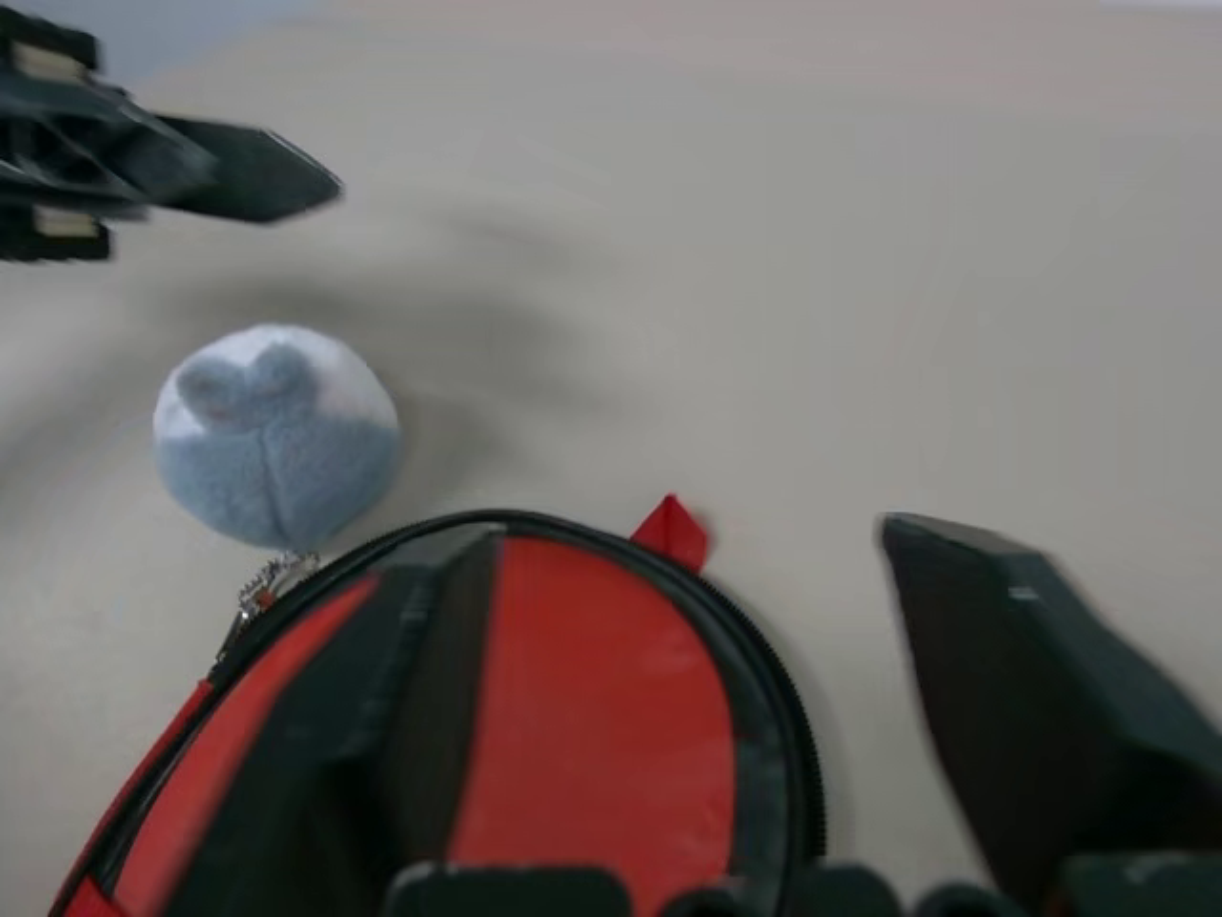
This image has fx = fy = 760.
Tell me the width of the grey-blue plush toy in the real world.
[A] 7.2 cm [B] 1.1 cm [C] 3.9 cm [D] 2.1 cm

[A]

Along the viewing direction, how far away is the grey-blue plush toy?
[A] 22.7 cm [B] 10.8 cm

[A]

